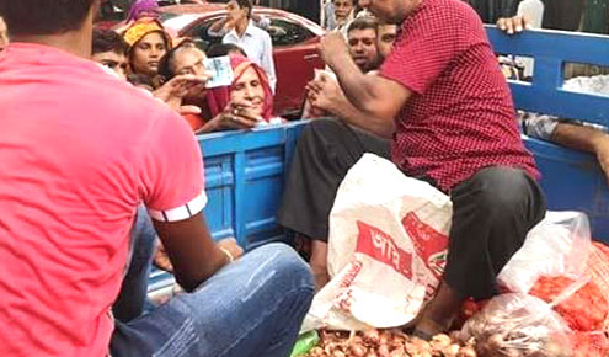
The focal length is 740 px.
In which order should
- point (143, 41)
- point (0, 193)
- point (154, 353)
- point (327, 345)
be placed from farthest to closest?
point (143, 41)
point (327, 345)
point (154, 353)
point (0, 193)

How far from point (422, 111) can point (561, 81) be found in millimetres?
583

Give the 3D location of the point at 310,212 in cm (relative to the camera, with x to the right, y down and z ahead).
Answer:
(2, 12, 271)

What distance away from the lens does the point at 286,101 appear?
24.2 ft

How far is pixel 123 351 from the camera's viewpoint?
147 centimetres

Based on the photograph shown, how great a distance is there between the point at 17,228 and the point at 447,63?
5.65 feet

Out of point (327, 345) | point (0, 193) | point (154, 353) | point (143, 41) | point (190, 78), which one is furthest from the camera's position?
point (143, 41)

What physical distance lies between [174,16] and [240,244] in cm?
512

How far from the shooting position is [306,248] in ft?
9.27

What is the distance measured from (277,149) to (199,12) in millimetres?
4967

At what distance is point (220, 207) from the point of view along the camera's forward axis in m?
2.54

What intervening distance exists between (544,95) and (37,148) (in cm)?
214

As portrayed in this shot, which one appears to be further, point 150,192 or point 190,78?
point 190,78

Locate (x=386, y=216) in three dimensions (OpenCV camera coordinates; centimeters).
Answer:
(27, 12, 248)

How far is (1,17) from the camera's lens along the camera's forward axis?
4.24ft

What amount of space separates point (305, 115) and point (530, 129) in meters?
0.90

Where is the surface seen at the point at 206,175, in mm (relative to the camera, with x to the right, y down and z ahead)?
(-330, -10, 2465)

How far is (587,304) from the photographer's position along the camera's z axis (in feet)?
7.84

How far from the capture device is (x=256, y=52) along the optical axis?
645 centimetres

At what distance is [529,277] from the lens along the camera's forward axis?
96.8 inches

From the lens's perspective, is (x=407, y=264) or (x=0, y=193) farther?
(x=407, y=264)

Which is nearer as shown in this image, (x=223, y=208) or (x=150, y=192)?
(x=150, y=192)

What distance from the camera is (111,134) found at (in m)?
1.21
